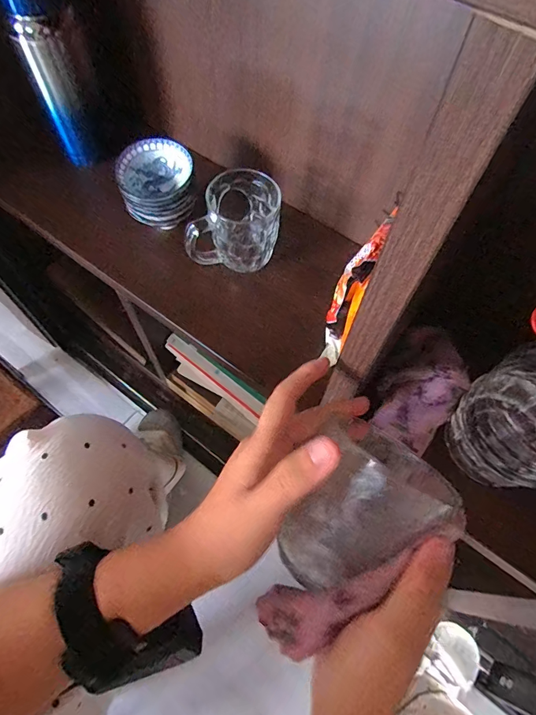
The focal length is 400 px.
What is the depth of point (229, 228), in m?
0.40
